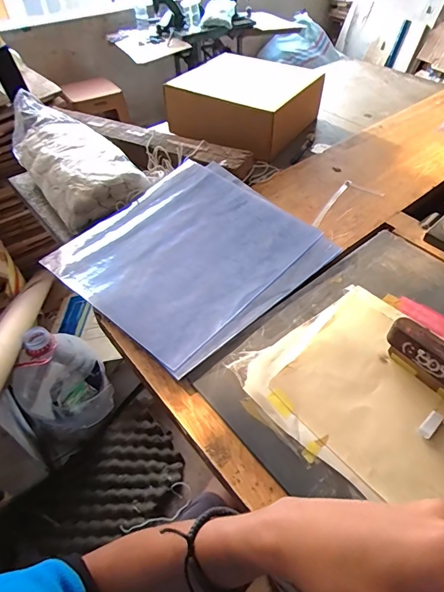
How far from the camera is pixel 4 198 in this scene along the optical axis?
147.9cm

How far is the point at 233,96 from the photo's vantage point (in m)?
0.979

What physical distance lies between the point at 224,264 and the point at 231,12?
2422mm

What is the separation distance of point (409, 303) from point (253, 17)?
261.5cm

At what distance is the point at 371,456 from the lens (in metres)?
0.371

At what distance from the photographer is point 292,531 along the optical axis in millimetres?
222

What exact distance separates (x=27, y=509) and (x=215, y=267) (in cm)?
107.0

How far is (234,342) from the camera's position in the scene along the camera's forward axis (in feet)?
1.516

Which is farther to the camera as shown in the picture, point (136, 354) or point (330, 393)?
point (136, 354)

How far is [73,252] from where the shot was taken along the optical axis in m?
0.597

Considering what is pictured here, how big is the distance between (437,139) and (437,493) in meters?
0.733

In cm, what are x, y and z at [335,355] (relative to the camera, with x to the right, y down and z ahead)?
(13.1, 6.9, 44.6)

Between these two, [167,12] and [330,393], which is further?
[167,12]

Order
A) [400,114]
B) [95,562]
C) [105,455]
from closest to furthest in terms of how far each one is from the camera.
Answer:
[95,562] < [400,114] < [105,455]

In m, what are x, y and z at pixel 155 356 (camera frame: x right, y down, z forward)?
(-0.078, 0.070, 0.454)

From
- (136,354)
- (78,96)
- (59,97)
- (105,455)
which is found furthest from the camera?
(78,96)

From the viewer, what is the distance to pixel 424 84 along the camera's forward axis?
1048 mm

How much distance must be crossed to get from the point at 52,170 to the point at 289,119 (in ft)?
1.524

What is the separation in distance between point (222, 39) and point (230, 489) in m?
2.562

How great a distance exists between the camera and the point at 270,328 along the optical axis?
0.477 m

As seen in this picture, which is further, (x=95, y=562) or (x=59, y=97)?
(x=59, y=97)

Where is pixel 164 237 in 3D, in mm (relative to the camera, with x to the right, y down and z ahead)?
(-88, -90, 588)

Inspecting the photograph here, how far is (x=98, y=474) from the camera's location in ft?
3.871
